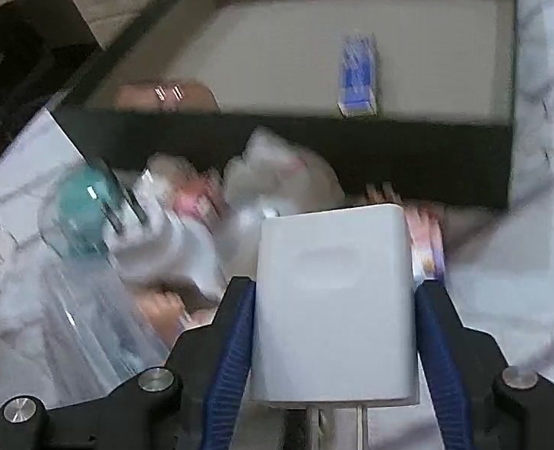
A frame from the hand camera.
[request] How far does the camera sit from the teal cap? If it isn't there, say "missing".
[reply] 252 mm
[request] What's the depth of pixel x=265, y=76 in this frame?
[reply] 315 mm
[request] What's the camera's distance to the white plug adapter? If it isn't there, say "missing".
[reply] 109 mm
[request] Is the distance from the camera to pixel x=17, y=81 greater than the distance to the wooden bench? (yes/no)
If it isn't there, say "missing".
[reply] missing
